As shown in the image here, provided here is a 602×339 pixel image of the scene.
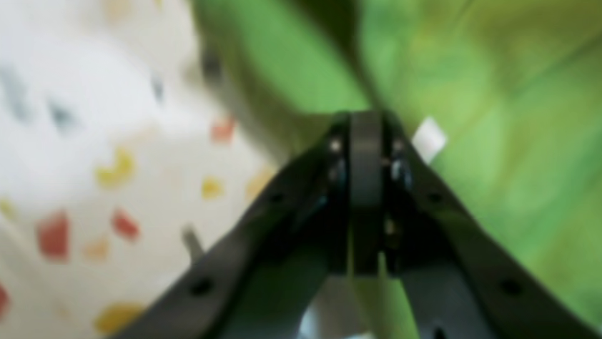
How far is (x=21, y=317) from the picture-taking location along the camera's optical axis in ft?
0.455

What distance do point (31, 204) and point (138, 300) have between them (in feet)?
0.155

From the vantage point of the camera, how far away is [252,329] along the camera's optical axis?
0.071 metres

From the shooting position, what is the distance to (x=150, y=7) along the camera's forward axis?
0.158 m

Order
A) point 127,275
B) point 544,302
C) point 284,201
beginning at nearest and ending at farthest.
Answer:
1. point 544,302
2. point 284,201
3. point 127,275

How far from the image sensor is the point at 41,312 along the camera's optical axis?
0.458ft

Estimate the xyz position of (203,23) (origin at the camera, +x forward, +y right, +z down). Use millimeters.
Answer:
(155, -37, -56)

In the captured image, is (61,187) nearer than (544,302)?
No

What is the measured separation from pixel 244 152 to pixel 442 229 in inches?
3.80

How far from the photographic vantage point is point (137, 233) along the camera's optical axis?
0.147 metres

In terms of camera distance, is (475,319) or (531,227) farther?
(531,227)

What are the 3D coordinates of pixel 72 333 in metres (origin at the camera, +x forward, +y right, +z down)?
(0.140, -0.073, 0.053)

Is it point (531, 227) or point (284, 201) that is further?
point (531, 227)

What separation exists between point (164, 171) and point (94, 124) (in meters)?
0.029

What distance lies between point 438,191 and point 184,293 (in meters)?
0.056

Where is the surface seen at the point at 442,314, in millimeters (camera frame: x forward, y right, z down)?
(74, 28, 29)

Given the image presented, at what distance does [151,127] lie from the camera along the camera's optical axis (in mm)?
152

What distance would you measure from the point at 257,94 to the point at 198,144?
0.096 ft

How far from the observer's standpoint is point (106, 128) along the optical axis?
151mm

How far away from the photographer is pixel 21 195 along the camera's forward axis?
0.144 meters

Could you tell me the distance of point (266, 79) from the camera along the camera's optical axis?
0.482ft

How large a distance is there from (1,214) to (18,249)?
0.042ft

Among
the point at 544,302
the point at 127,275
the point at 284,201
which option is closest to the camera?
the point at 544,302
